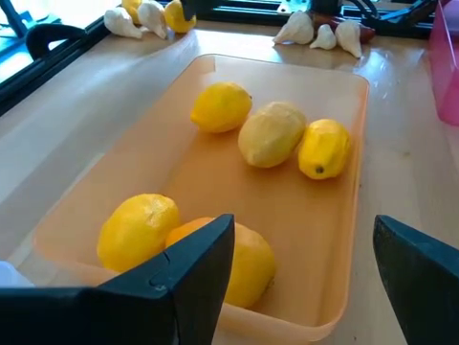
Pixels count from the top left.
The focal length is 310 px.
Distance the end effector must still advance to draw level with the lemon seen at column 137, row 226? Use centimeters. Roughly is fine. 8
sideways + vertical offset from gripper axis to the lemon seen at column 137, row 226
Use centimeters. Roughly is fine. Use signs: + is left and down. (+10, +4)
